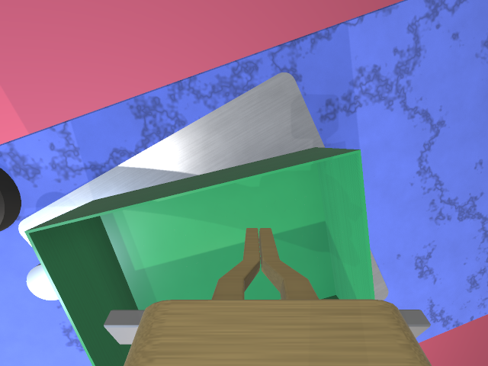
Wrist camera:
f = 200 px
(1) How far do the fingertips need to slide left or right to match up with the bin @ (207, 239)?
[1] right 6 centimetres
[2] left 6 centimetres
Solution: 2
(2) How far do the fingertips need to slide left or right to match up with the point at (141, 203)?
[1] left 9 centimetres
[2] right 9 centimetres
Solution: 1
(3) How far do the fingertips need to slide left or right to match up with the point at (33, 230)?
[1] left 17 centimetres
[2] right 17 centimetres
Solution: 1
(4) How far do the fingertips need to slide left or right to match up with the point at (13, 153)?
[1] right 26 centimetres
[2] left 26 centimetres
Solution: 2
